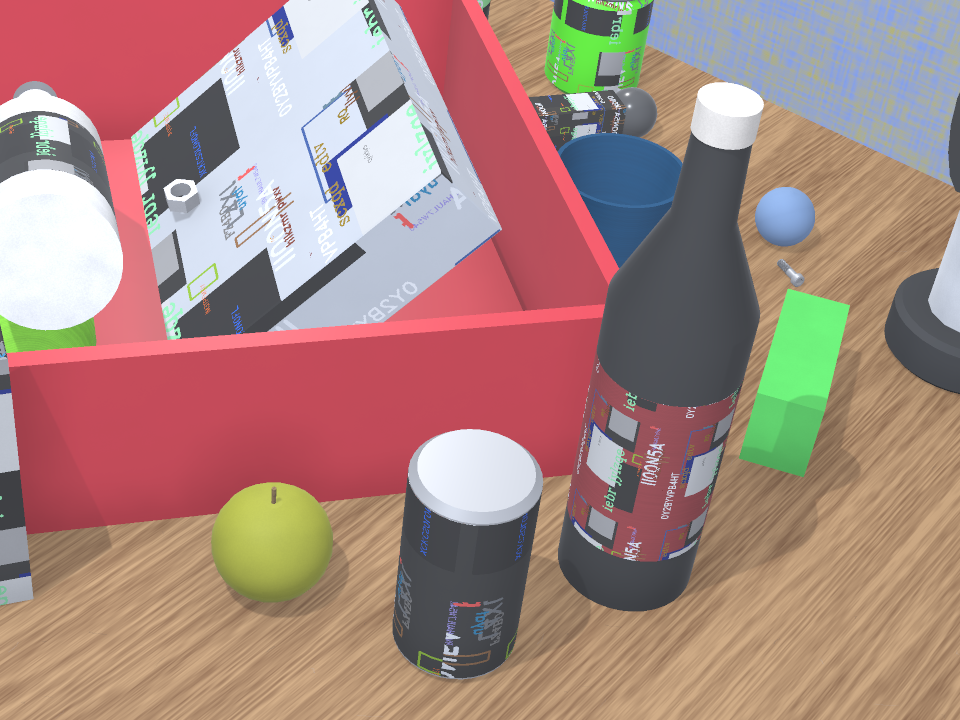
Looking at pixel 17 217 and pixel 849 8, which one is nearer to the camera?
pixel 17 217

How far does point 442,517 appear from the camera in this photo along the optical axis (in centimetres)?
76.7

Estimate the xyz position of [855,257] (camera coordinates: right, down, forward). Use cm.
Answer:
(27.2, -7.4, 117.8)

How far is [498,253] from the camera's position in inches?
44.44

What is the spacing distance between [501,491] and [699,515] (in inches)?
5.38

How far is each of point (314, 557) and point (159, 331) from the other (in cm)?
25.0

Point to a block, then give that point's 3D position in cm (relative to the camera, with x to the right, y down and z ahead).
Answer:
[795,383], at (18.9, 1.4, 97.3)

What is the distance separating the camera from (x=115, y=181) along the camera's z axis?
3.774ft

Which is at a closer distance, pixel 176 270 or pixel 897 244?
pixel 176 270

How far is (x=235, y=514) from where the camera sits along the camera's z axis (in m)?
0.841

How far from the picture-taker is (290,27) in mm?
1063

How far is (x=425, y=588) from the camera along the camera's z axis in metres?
0.802

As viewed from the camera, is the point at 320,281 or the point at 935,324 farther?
the point at 935,324

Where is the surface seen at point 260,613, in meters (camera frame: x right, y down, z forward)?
(-0.117, 0.135, 0.862)

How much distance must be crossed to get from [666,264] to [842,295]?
1.342ft

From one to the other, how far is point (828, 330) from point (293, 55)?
1.255 feet

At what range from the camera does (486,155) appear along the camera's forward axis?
1137 mm

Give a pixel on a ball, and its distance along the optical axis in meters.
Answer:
(638, 111), 1.244 meters

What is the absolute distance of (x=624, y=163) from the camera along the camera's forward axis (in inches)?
42.89
